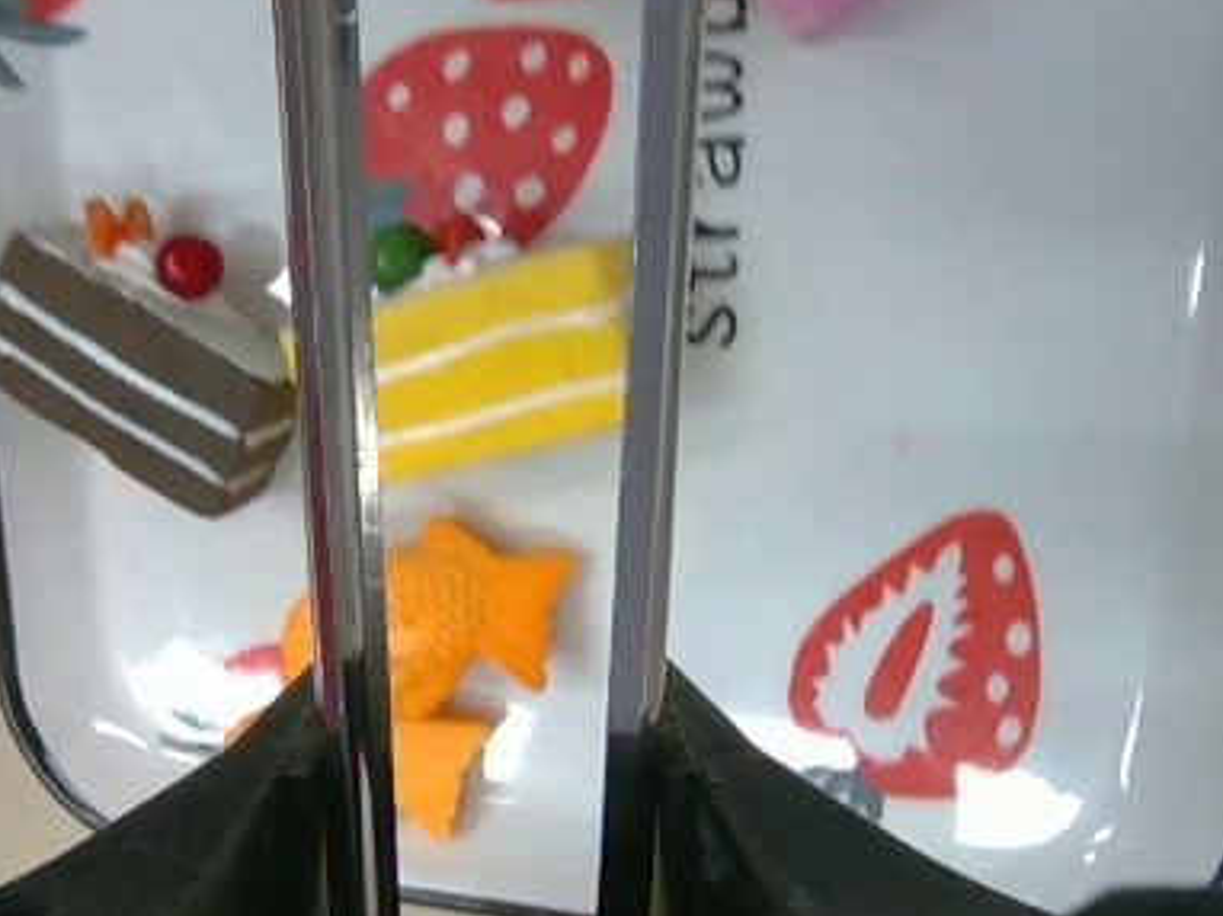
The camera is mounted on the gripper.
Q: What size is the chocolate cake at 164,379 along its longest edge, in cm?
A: About 6.6 centimetres.
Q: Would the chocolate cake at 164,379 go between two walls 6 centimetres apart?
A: Yes
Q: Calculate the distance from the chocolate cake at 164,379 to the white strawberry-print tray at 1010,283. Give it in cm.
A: Best guess: 15.9 centimetres.
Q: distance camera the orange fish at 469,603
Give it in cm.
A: Approximately 25.4 centimetres.
